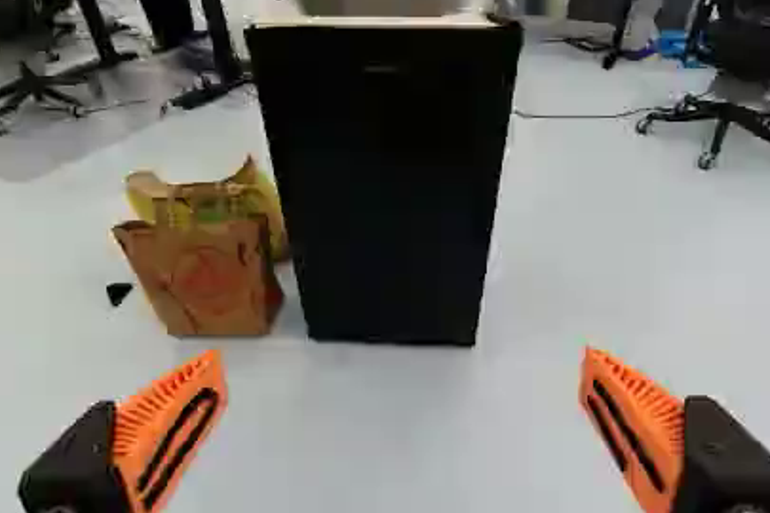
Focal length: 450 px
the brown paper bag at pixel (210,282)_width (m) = 0.334
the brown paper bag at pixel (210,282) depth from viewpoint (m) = 1.172
